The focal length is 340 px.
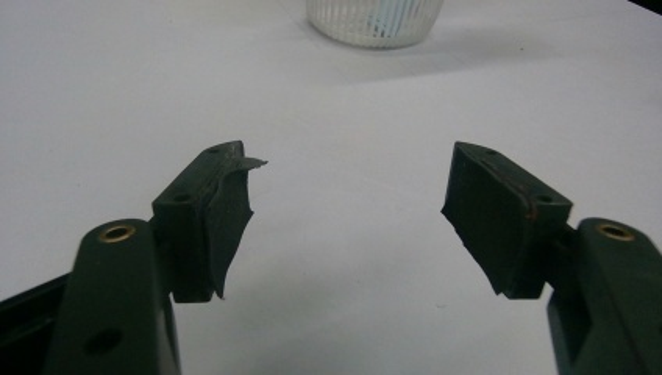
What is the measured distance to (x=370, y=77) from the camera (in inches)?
10.75

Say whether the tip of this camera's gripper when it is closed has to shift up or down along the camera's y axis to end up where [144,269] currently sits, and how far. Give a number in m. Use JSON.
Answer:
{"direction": "down", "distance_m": 0.020}

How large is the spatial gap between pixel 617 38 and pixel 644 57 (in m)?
0.044

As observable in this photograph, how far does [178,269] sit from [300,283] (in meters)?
0.078

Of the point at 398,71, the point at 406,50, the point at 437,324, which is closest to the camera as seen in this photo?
the point at 437,324

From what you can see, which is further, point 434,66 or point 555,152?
point 434,66

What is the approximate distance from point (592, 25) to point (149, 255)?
552 mm

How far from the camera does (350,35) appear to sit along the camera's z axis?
295mm

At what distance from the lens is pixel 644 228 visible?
0.198m

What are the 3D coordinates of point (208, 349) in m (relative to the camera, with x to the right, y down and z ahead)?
(-0.046, 0.061, 0.127)

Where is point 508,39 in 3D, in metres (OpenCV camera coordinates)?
(0.189, -0.158, 0.359)

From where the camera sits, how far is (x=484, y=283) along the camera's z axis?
0.526ft

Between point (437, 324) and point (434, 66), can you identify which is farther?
point (434, 66)

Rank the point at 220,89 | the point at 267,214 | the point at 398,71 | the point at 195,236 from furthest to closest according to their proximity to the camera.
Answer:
the point at 398,71, the point at 220,89, the point at 267,214, the point at 195,236

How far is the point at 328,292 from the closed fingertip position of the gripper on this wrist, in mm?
65

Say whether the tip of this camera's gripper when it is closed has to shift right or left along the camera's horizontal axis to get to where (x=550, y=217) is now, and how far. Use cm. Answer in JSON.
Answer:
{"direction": "right", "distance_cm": 4.4}

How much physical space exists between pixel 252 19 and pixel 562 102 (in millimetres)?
286

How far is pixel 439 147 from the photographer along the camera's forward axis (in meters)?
0.224

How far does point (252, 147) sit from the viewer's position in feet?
0.662

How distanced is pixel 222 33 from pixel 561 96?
298 millimetres

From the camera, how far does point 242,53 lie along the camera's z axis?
273 millimetres

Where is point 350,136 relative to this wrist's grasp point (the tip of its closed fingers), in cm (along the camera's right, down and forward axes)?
(0.8, -2.8, 11.2)

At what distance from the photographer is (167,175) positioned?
0.180 meters

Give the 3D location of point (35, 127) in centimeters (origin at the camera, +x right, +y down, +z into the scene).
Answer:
(-16.9, -3.5, 19.2)

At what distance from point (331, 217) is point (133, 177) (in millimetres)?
106

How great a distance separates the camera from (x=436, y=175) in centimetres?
20.6
